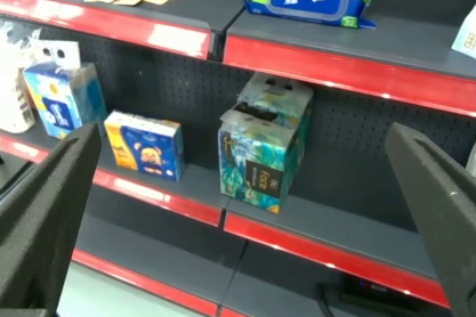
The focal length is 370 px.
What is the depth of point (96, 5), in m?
0.556
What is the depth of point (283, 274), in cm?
102.0
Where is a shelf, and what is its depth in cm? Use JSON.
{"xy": [366, 71], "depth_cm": 45.8}
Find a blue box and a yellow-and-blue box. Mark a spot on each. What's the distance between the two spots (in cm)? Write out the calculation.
Blue box: pixel (64, 99), depth: about 78.5 cm
Yellow-and-blue box: pixel (145, 145), depth: about 75.6 cm
Gap in the image plane: about 20.2 cm
Depth gap = 78.5 - 75.6 = 2.9 cm
Straight-line distance = sqrt(gap in the image plane^2 + depth gap^2) = sqrt(20.2^2 + 2.9^2) = 20.4 cm
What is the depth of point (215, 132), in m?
0.915
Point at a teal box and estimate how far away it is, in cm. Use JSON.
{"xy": [265, 145], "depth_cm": 64.6}
